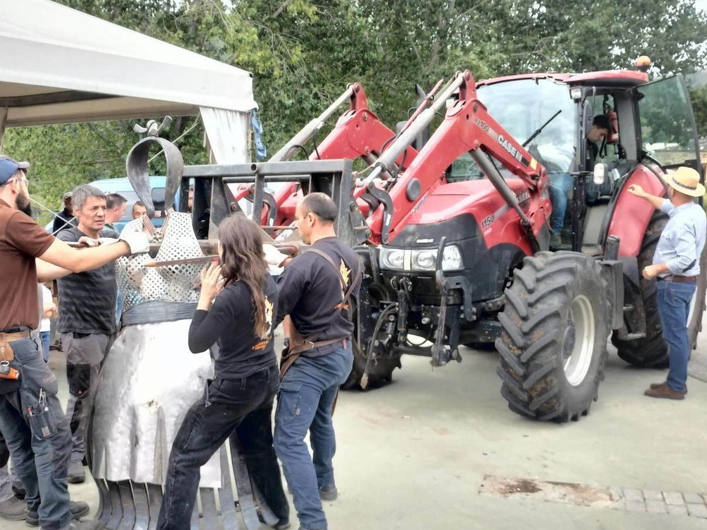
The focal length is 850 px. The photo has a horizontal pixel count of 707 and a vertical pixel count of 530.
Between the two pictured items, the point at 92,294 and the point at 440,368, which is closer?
the point at 92,294

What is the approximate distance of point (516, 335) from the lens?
5728mm

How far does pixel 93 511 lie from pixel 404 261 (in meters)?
2.61

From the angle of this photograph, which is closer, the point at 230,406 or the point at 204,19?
the point at 230,406

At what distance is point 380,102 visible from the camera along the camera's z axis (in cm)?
1776

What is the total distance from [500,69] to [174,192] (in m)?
14.3

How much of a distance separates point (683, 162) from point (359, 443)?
4.68m

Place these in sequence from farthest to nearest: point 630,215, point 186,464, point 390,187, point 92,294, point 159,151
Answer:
point 159,151 → point 630,215 → point 390,187 → point 92,294 → point 186,464

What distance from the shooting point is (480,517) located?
448 cm

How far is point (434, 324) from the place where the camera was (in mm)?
6159

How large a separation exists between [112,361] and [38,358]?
407 millimetres

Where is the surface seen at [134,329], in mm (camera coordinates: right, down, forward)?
(-1092, 322, 4183)

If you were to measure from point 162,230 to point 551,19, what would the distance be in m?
18.4

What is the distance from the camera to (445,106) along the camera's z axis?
686 cm

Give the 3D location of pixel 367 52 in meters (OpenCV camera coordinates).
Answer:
(0.27, -4.08, 16.40)

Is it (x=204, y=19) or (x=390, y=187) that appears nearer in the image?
(x=390, y=187)

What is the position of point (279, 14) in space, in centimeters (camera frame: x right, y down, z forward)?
(-138, -465, 1580)

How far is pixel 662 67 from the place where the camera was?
2706cm

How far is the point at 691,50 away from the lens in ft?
90.9

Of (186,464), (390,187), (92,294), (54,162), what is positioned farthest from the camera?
(54,162)

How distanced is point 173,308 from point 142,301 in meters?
0.17

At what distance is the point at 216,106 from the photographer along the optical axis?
9040 millimetres

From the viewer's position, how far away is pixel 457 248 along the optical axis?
5.99 m
